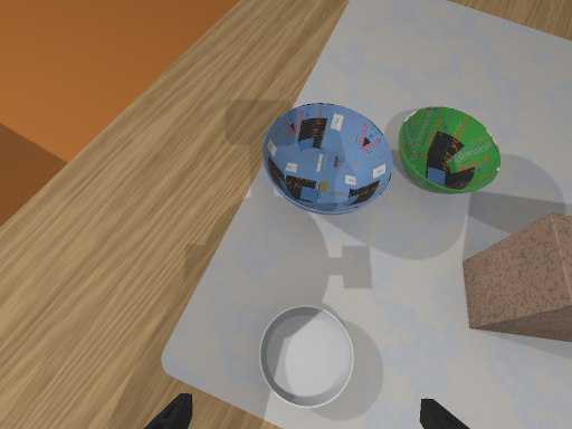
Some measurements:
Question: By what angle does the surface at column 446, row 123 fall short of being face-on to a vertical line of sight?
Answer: 64°

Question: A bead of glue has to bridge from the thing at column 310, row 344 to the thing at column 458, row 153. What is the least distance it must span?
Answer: 6 in

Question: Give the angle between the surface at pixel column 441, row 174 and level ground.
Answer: 0°

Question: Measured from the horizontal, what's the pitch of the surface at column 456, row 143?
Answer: 59°

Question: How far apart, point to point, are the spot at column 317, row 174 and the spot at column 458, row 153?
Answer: 6 in

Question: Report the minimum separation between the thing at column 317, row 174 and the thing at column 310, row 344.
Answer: 3 in

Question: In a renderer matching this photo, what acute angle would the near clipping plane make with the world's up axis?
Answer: 65°

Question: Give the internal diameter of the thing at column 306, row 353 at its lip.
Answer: 3 in

